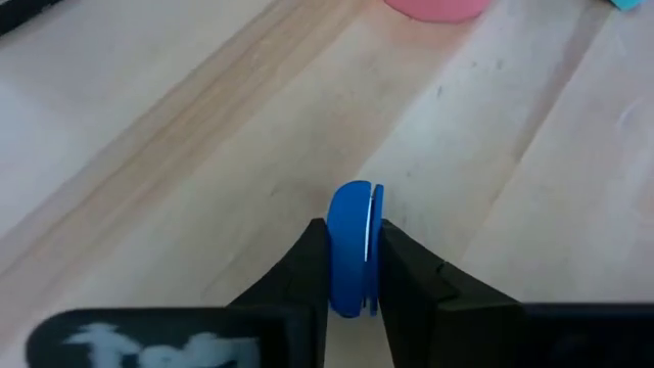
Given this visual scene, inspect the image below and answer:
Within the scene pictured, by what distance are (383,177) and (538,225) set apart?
56 mm

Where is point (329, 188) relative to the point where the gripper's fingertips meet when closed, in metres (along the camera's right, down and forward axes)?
(-0.009, -0.016, 0.002)

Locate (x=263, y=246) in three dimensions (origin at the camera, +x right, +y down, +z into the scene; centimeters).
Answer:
(-1.9, 2.0, 10.3)

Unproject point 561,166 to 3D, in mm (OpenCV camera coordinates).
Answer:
(88, -6, 122)

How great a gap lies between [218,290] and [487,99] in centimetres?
11.9

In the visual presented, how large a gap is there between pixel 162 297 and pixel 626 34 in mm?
214

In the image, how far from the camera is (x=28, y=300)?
0.093 m

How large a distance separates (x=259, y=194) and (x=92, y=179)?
5.3cm

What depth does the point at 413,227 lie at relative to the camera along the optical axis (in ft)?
0.358

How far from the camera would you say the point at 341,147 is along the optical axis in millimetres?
116

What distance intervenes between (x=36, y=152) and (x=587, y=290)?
18.4 cm

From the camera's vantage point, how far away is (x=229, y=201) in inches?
4.21

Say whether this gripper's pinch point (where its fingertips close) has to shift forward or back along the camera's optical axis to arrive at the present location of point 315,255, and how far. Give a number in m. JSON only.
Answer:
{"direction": "back", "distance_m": 0.030}

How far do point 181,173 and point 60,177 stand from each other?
1.46 inches

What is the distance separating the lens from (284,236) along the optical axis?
10.5 centimetres

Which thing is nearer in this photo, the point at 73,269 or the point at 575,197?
the point at 73,269

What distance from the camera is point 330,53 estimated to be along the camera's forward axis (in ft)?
0.423

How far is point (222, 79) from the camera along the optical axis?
0.397ft

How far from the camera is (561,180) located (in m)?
0.120

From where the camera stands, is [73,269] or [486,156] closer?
[73,269]

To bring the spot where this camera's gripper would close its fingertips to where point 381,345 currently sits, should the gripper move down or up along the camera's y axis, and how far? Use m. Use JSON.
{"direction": "down", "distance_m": 0.030}

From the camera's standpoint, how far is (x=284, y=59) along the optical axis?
0.414ft

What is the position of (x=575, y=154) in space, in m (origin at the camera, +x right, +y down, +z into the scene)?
(0.095, -0.010, 0.124)

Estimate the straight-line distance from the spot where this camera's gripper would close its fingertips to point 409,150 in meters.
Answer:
0.037
